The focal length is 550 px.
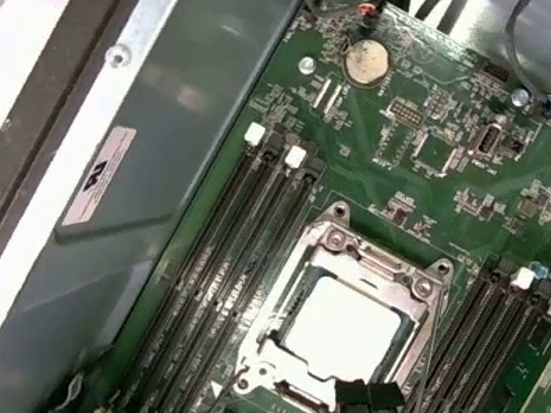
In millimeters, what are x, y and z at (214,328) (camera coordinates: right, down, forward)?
(-28, 57, 265)

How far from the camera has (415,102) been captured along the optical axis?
0.823 feet

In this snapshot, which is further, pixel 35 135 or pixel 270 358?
pixel 270 358

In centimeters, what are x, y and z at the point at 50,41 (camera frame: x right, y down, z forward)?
(-4.5, -3.3, 11.3)

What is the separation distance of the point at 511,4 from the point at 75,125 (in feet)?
0.746

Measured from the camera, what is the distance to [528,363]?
232mm

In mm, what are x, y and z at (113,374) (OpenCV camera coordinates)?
(-76, 79, 271)

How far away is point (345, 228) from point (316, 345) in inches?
2.17

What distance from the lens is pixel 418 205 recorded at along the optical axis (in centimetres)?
25.3

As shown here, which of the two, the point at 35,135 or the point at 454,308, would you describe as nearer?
the point at 35,135

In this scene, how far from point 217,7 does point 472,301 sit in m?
0.171

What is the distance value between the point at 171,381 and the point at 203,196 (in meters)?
0.089

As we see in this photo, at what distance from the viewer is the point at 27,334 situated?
17.3 centimetres

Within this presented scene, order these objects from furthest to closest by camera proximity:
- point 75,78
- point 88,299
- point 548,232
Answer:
1. point 548,232
2. point 88,299
3. point 75,78

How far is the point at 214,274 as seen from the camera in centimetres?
26.3

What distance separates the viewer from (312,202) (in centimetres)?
25.8

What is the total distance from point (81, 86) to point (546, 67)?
0.227 metres

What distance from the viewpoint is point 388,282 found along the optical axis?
9.80 inches

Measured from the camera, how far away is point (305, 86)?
25.6cm

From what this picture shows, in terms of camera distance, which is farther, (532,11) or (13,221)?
(532,11)

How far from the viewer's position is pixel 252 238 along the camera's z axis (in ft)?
0.850

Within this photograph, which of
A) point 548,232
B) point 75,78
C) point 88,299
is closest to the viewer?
point 75,78

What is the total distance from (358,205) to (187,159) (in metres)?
0.082
